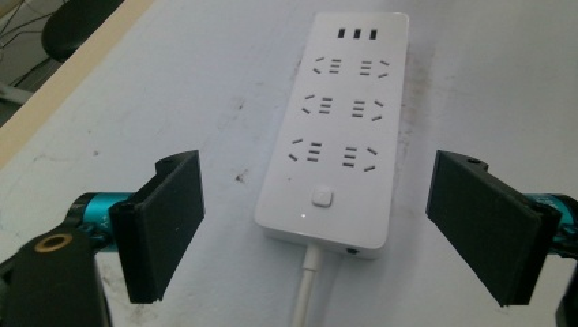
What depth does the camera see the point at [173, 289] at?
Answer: roughly 211 mm
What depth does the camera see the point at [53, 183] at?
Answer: roughly 278 mm
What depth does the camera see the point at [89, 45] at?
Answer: roughly 388 mm
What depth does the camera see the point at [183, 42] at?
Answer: roughly 347 mm
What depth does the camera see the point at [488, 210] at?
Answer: roughly 80 mm
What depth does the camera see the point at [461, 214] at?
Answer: roughly 91 mm
